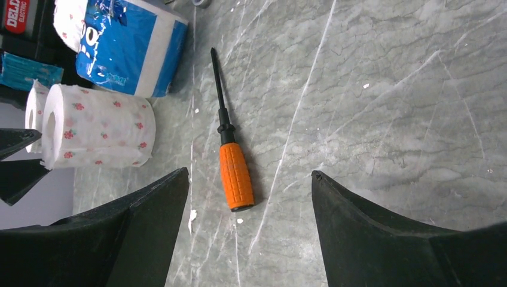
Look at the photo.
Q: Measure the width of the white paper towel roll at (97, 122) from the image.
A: 99mm
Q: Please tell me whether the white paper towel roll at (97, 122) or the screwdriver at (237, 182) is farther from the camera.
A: the white paper towel roll
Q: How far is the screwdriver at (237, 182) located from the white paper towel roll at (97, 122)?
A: 213mm
